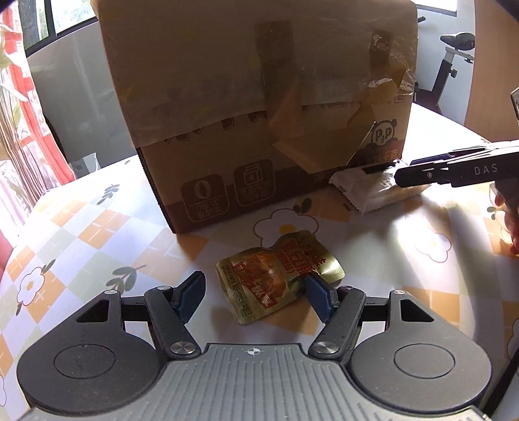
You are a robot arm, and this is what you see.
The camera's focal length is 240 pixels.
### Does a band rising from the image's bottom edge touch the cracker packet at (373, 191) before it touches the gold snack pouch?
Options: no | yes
no

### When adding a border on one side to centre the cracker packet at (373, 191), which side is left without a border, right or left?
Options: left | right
left

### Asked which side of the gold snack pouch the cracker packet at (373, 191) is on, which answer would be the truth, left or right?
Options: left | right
right

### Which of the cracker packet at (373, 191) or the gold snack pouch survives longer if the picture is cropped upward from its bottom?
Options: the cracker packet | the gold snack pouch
the cracker packet

